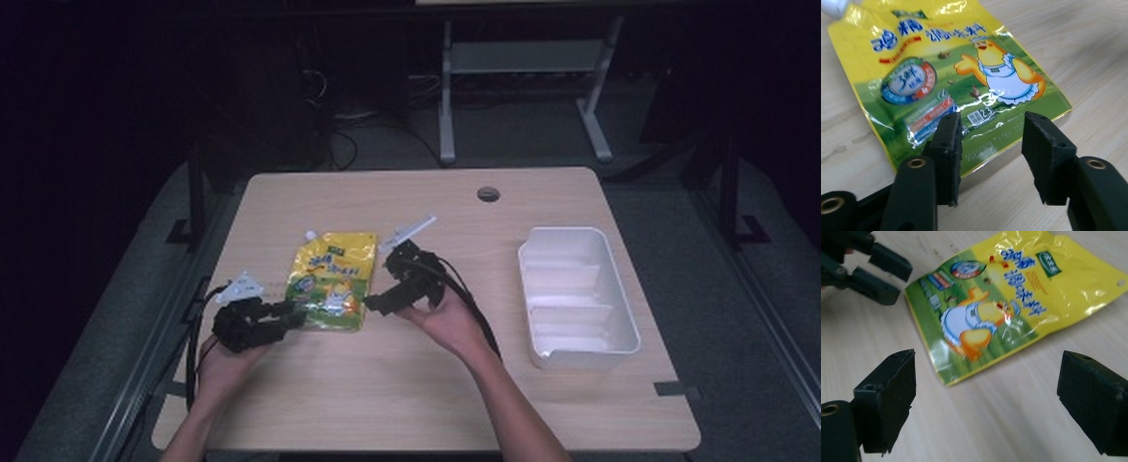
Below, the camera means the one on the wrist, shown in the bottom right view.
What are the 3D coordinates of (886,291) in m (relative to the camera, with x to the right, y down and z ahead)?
(-0.078, -0.049, 0.182)

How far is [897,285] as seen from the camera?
10.78 inches

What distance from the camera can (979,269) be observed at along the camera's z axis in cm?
23.2

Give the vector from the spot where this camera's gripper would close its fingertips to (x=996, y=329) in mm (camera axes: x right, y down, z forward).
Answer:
(16, -22, 85)

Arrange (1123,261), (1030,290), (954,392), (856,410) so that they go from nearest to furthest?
(856,410) < (954,392) < (1030,290) < (1123,261)

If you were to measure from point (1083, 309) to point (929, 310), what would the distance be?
6.06 inches

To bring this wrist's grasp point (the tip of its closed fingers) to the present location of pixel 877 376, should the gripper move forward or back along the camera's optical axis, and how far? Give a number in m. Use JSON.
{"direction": "back", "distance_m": 0.041}

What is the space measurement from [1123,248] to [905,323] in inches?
10.67

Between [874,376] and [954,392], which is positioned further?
[954,392]

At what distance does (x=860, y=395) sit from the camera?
6.3cm

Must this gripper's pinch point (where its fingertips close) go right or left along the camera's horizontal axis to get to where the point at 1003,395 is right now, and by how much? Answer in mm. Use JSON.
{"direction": "right", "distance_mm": 22}

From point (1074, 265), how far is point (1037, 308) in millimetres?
75

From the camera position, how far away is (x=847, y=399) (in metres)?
0.20

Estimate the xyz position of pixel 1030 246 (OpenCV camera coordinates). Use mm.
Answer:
(65, -117, 245)

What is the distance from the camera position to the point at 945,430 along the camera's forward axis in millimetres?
181

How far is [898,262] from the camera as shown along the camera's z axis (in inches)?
8.00

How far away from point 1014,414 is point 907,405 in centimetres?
11.8

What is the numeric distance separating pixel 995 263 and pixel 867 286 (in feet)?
0.45

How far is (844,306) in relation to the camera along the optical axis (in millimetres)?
267

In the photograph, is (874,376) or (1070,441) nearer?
(874,376)

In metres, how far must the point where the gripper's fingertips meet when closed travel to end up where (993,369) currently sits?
0.09

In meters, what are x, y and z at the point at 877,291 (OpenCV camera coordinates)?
(-0.087, -0.049, 0.183)

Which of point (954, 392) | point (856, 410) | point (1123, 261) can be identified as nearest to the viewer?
point (856, 410)

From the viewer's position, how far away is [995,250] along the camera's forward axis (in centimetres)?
25.5

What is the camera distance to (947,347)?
199 millimetres

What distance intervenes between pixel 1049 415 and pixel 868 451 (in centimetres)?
14.8

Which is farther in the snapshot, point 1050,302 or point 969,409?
point 1050,302
